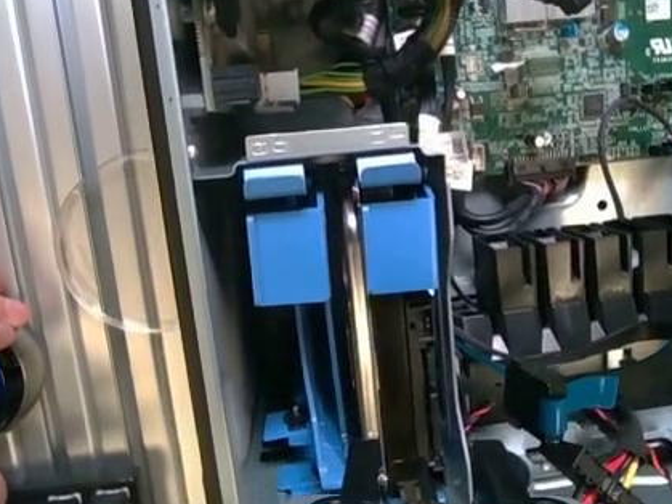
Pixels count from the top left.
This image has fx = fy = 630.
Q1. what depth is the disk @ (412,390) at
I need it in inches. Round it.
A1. 8 in.

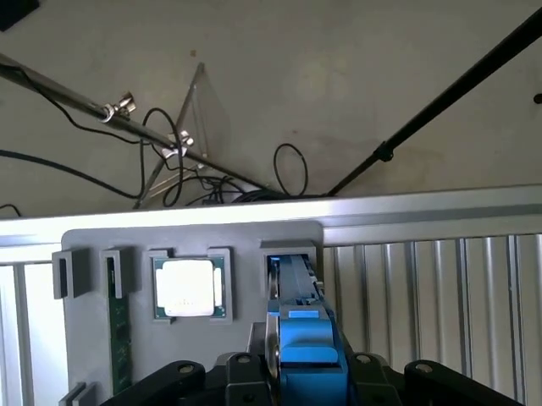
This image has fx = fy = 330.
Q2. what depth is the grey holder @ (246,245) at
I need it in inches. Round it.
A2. 10 in.

